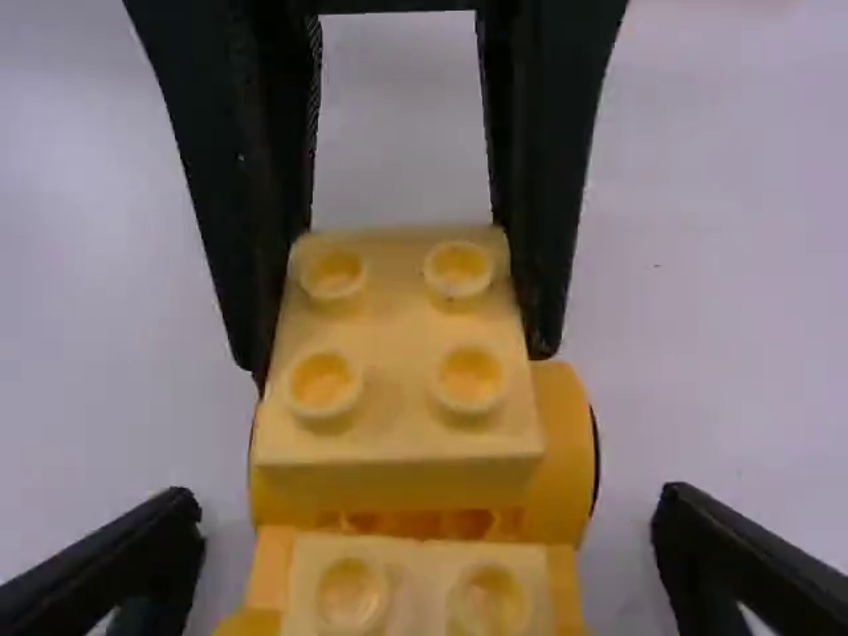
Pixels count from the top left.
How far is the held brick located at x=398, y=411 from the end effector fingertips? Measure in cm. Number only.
4.4

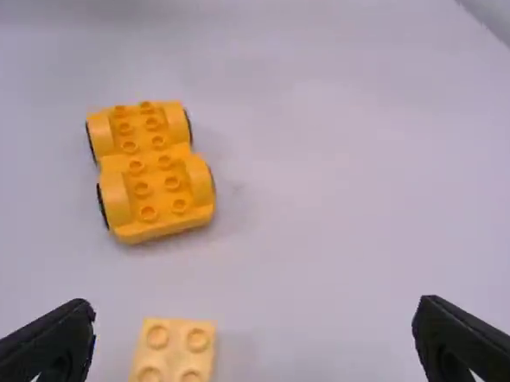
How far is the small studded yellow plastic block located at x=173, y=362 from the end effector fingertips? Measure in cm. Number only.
6.2

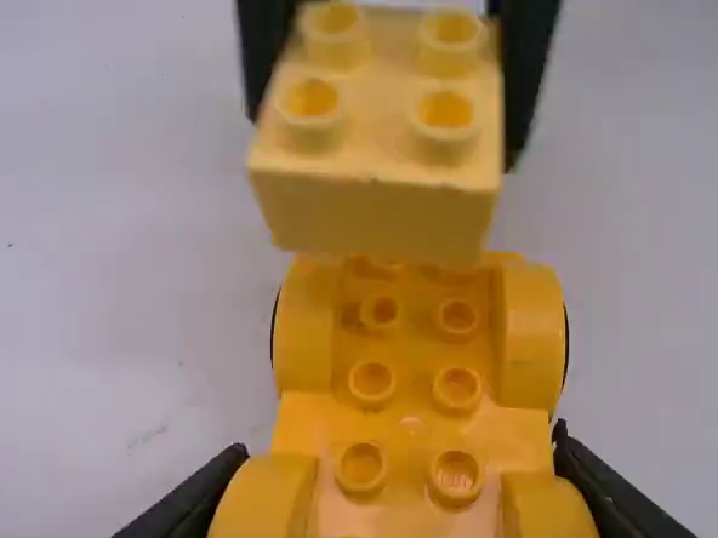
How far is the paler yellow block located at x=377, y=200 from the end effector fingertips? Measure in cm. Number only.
5.8

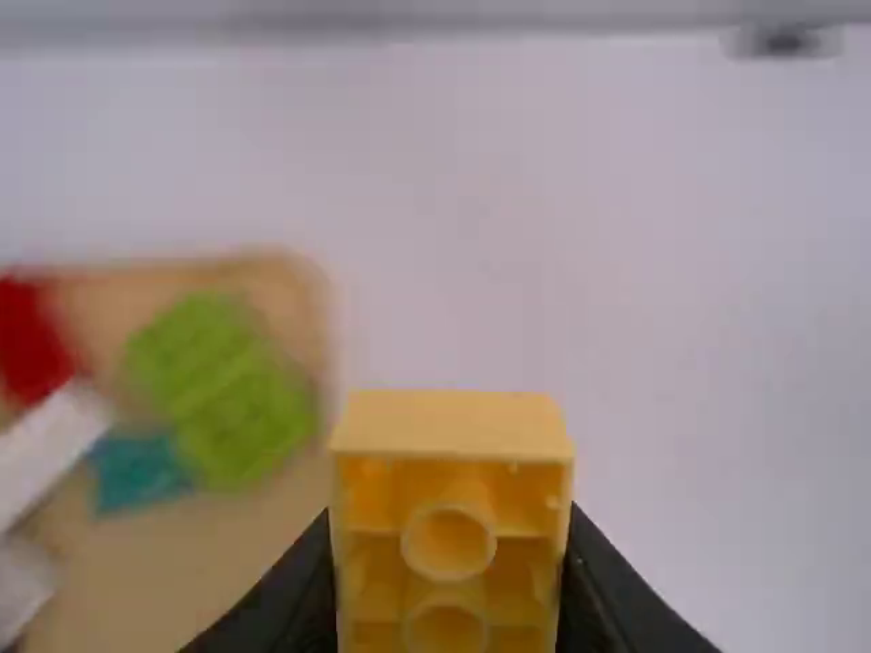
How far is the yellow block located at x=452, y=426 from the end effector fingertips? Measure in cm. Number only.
2.5

